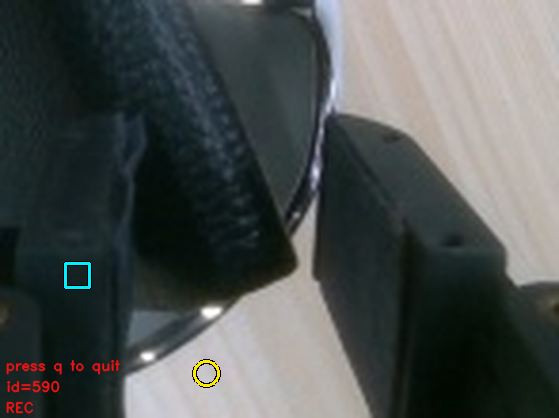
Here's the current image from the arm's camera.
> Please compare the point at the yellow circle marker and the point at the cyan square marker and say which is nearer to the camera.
point at the cyan square marker
